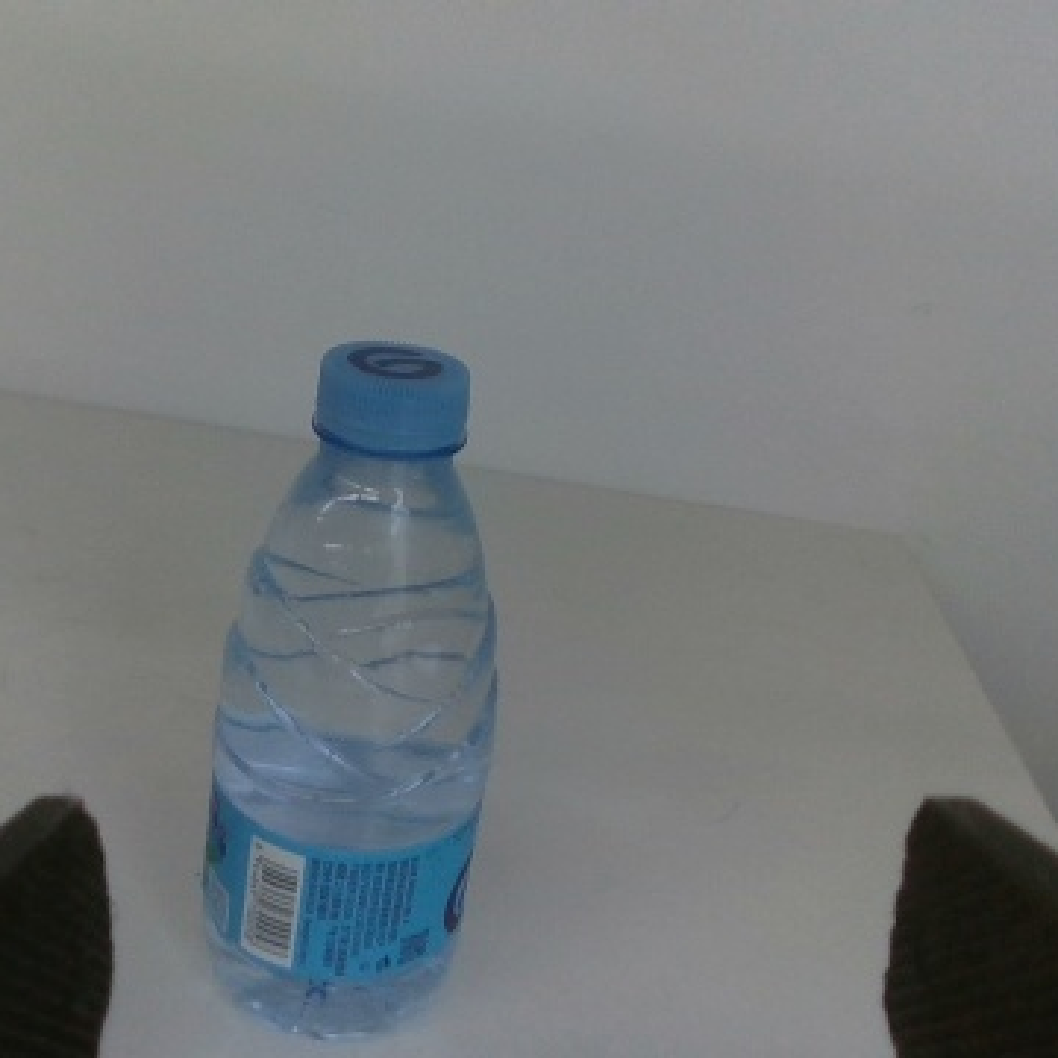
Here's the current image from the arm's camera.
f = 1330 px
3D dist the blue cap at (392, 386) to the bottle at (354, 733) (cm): 7.3
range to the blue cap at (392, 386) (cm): 26.8
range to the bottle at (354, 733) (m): 0.279
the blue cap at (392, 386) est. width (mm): 32
